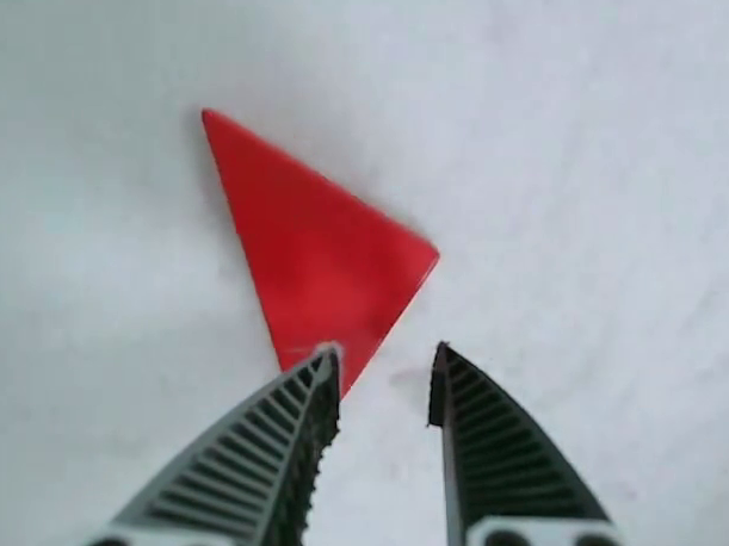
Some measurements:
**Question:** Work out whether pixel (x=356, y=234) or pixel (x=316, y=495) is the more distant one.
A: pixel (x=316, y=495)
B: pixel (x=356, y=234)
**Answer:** A

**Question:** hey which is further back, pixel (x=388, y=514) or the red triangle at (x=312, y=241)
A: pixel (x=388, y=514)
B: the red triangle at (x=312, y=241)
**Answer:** A

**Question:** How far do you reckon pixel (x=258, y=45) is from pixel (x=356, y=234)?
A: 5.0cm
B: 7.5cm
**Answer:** A

